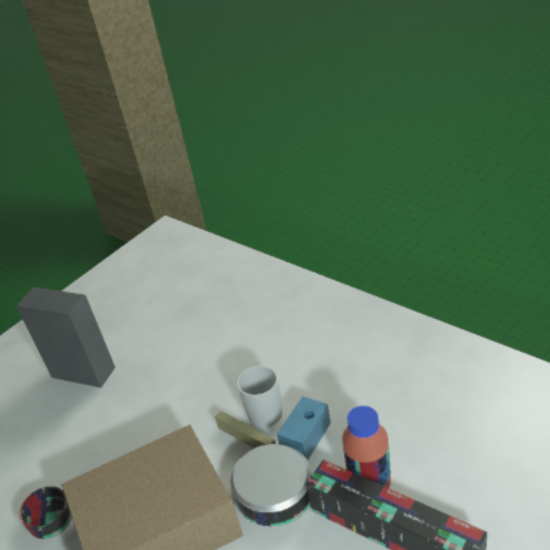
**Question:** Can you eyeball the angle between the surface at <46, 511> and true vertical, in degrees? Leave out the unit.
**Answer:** 90

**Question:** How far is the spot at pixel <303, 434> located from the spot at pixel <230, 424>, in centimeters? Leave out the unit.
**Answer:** 9.2

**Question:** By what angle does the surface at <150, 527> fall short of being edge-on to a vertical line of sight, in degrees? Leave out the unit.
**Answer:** 90

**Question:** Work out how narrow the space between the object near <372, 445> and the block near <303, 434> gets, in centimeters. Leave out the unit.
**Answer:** 4.8

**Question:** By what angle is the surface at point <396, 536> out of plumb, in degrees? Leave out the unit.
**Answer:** 0

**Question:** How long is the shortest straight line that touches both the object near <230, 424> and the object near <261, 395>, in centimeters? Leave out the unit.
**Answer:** 1.4

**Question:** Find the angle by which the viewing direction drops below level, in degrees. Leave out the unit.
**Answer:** 38

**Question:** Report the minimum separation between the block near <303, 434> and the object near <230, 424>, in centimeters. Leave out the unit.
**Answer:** 0.5

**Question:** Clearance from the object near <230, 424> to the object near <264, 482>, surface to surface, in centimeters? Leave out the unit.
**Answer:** 0.5

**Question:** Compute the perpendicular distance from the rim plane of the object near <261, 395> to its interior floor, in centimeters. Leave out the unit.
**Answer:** 5.4

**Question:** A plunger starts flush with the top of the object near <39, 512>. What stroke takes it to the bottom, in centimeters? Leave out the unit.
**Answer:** 2.0

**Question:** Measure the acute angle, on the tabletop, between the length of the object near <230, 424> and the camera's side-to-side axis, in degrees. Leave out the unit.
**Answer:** 38

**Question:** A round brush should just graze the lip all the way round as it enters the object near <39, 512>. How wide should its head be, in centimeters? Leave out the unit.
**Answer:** 4.9

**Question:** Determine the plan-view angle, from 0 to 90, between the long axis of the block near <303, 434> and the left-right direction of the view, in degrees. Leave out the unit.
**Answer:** 61

